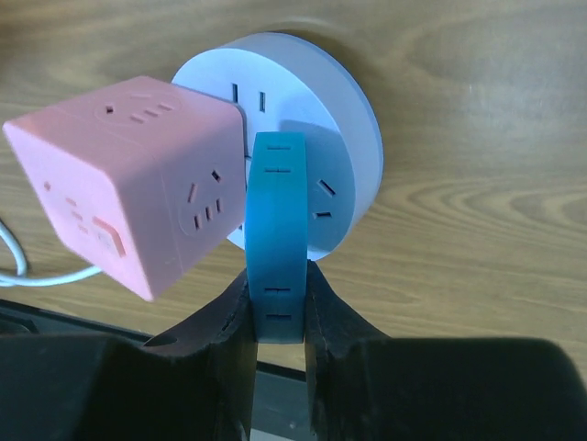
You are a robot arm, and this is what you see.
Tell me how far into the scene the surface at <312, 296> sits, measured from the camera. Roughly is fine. 10 centimetres.
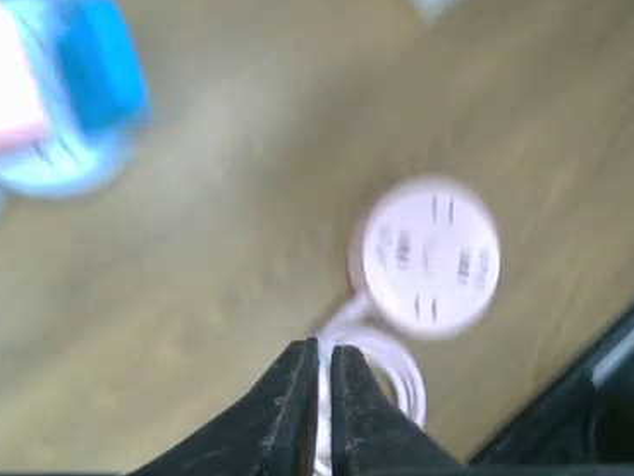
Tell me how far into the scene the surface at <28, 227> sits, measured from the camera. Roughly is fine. 39 centimetres.
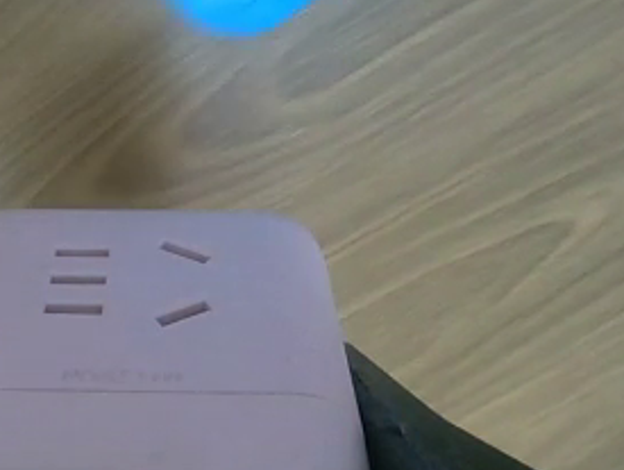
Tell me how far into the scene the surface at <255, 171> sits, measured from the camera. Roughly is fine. 20 centimetres.
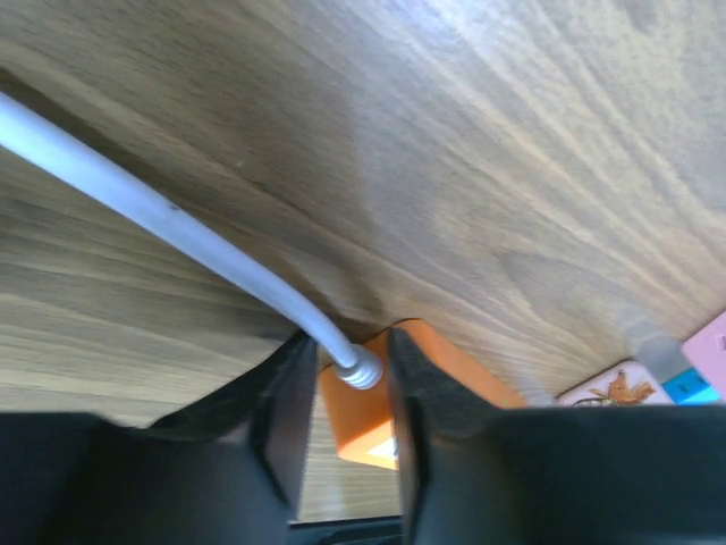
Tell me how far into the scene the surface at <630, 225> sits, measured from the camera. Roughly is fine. 16 centimetres.
